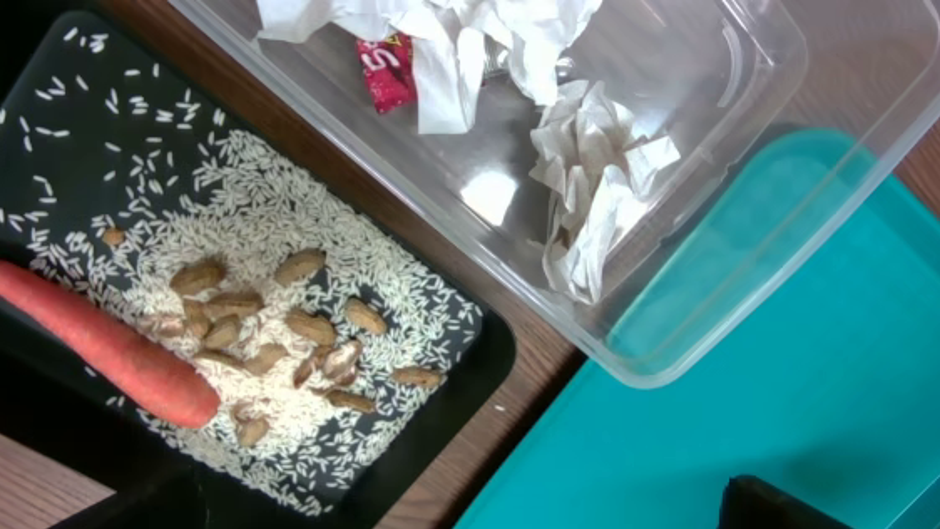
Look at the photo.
(1) How wide does the red wrapper measure (inches)? Just the number.
Solution: 0.8
(2) At what distance from the camera does the carrot appear (inches)? Just the number.
Solution: 10.6
(3) Let me know the depth of the black tray. (Unit: inches) Just the number.
Solution: 10.6
(4) At what distance from the camera does the red wrapper appear (inches)? Just the number.
Solution: 8.8
